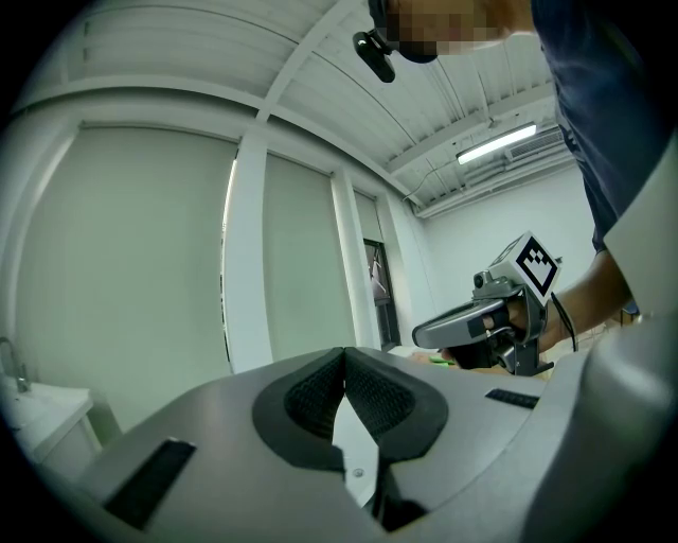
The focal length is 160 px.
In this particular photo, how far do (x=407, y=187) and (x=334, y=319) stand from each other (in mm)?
2320

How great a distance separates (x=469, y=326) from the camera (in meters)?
0.138

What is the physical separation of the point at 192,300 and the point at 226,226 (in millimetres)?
438

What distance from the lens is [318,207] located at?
1.407 m

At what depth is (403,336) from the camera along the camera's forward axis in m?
1.883

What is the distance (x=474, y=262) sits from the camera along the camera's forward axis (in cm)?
232.8

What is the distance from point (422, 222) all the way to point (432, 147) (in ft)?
5.437

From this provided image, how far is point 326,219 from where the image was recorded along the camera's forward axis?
1.444 m

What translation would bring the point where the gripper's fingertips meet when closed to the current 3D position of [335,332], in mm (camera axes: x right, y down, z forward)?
(-47, 431, 1111)

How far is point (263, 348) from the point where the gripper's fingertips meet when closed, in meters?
0.829

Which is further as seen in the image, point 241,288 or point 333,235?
point 333,235

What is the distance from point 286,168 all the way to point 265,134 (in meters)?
0.345

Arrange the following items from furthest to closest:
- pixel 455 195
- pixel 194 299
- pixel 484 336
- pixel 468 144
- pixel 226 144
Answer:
pixel 455 195, pixel 468 144, pixel 226 144, pixel 194 299, pixel 484 336

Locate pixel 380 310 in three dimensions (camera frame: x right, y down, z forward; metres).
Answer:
(0.517, 0.495, 1.977)

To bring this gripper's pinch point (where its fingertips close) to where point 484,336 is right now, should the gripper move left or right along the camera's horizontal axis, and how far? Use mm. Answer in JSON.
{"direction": "right", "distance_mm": 145}

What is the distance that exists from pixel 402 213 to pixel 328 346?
211.8 cm

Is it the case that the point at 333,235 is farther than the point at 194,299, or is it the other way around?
the point at 333,235

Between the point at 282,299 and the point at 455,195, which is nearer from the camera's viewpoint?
the point at 282,299

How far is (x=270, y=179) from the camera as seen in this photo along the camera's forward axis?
1.124 meters

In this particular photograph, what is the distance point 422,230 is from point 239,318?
3069mm

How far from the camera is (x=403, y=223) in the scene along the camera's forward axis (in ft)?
7.268

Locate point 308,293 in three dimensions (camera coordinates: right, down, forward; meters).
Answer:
(-0.230, 0.160, 1.150)

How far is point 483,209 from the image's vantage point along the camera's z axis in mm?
2178

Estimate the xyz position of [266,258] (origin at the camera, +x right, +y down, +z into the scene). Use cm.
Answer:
(-48.1, -8.6, 98.8)

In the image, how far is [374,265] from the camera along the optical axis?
2.093m

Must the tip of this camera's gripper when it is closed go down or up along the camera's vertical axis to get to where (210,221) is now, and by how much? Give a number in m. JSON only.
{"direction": "up", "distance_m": 0.356}

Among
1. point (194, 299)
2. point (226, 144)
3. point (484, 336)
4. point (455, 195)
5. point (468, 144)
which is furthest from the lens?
point (455, 195)
